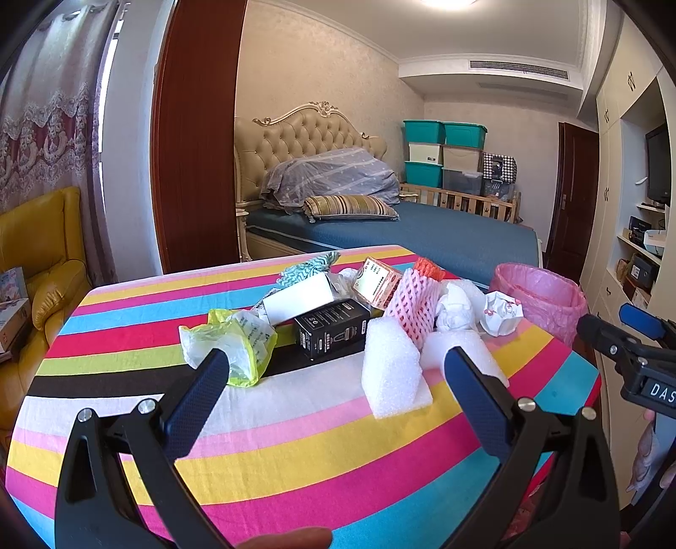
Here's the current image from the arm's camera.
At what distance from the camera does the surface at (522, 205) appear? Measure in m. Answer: About 3.17 m.
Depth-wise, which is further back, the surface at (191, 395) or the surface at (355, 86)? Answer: It's the surface at (355, 86).
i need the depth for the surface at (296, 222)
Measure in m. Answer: About 1.57 m from the camera.
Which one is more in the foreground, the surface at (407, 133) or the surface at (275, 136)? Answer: The surface at (275, 136).
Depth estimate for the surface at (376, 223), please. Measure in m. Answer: About 1.49 m from the camera.
